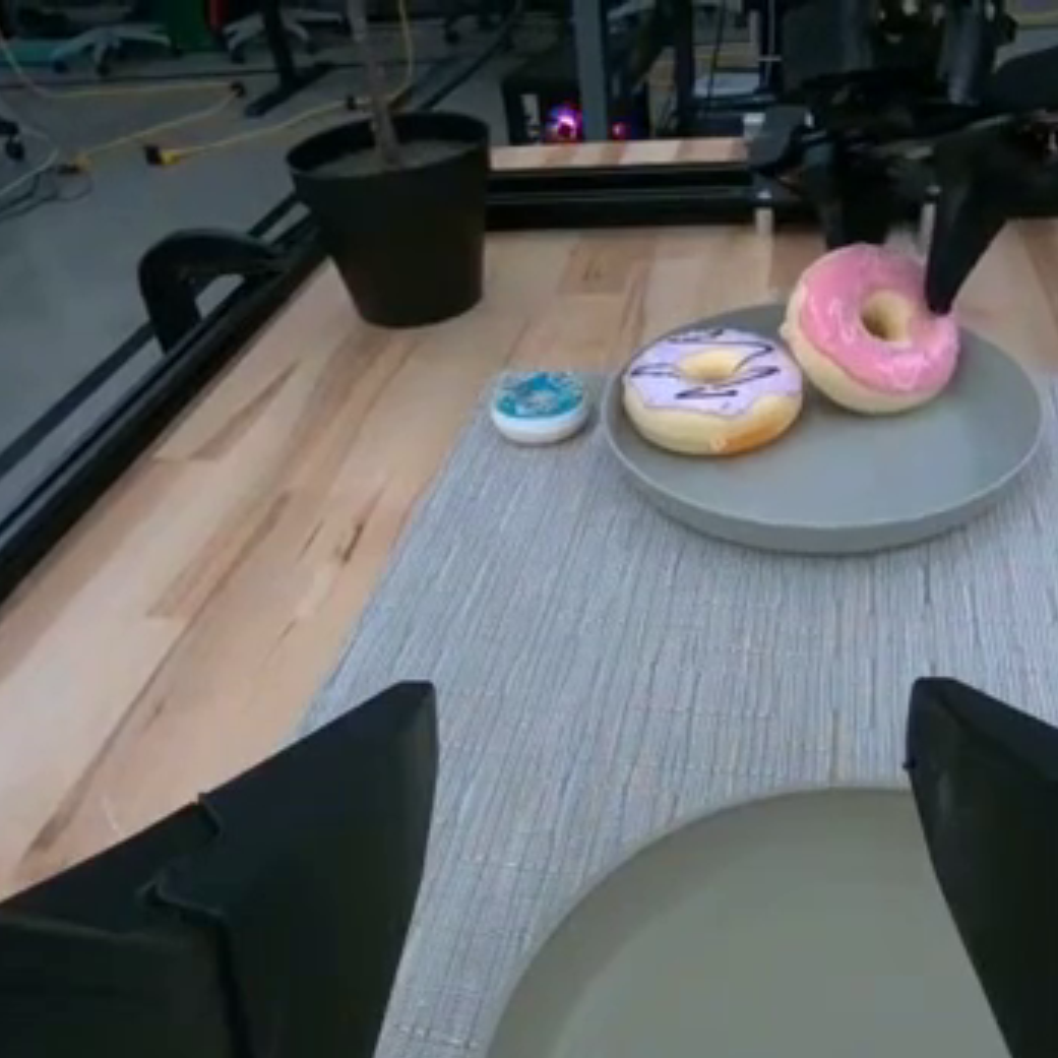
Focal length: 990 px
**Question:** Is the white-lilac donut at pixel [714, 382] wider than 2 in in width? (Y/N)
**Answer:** Y

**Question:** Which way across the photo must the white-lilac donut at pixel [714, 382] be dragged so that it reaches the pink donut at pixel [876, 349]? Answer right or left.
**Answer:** right

